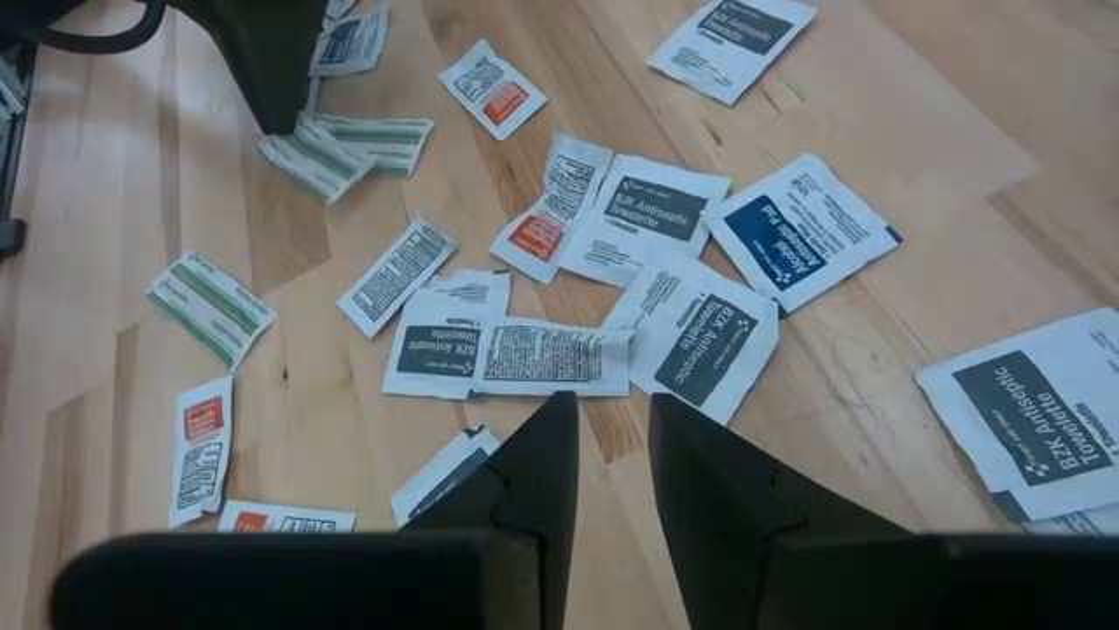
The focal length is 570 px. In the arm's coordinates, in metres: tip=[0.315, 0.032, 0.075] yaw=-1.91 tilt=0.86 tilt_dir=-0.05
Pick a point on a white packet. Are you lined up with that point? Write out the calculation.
White packet: pixel (530, 244)
Where the gripper would land if lowered straight down: (681, 490)
Offset right in the image ≈ -0.054 m
Offset up in the image ≈ 0.102 m
Image right, in the arm's axes = (cos(yaw), sin(yaw)) = (cos(-1.91), sin(-1.91)) = (-0.333, -0.943)
Image up, in the arm's axes = (-sin(yaw), cos(yaw)) = (0.943, -0.333)
Move = offset right × image right + offset up × image up = -0.054 × (-0.333, -0.943) + 0.102 × (0.943, -0.333) = (0.114, 0.017) m
New position = tip + move = (0.315, 0.032) + (0.114, 0.017) = (0.429, 0.049) m
Length of the move = √(0.114² + 0.017²) = 0.115 m
Lined up (within 0.02 m)? 0.115 ≥ 0.02, so no
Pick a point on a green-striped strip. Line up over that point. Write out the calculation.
Green-striped strip: pixel (165, 307)
Where the gripper would land if lowered straight down: (681, 490)
Offset right in the image ≈ -0.261 m
Offset up in the image ≈ 0.105 m
Image right, in the arm's axes = (cos(yaw), sin(yaw)) = (cos(-1.91), sin(-1.91)) = (-0.333, -0.943)
Image up, in the arm's axes = (-sin(yaw), cos(yaw)) = (0.943, -0.333)
Move = offset right × image right + offset up × image up = -0.261 × (-0.333, -0.943) + 0.105 × (0.943, -0.333) = (0.186, 0.211) m
New position = tip + move = (0.315, 0.032) + (0.186, 0.211) = (0.501, 0.243) m
Length of the move = √(0.186² + 0.211²) = 0.281 m
Lined up before moving (within 0.02 m)? 0.281 ≥ 0.02, so no
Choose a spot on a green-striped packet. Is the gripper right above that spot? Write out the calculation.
Green-striped packet: pixel (196, 294)
Where the gripper would land if lowered straight down: (681, 490)
Offset right in the image ≈ -0.241 m
Offset up in the image ≈ 0.109 m
Image right, in the arm's axes = (cos(yaw), sin(yaw)) = (cos(-1.91), sin(-1.91)) = (-0.333, -0.943)
Image up, in the arm's axes = (-sin(yaw), cos(yaw)) = (0.943, -0.333)
Move = offset right × image right + offset up × image up = -0.241 × (-0.333, -0.943) + 0.109 × (0.943, -0.333) = (0.183, 0.191) m
New position = tip + move = (0.315, 0.032) + (0.183, 0.191) = (0.498, 0.223) m
Length of the move = √(0.183² + 0.191²) = 0.265 m
Lined up (within 0.02 m)? 0.265 ≥ 0.02, so no
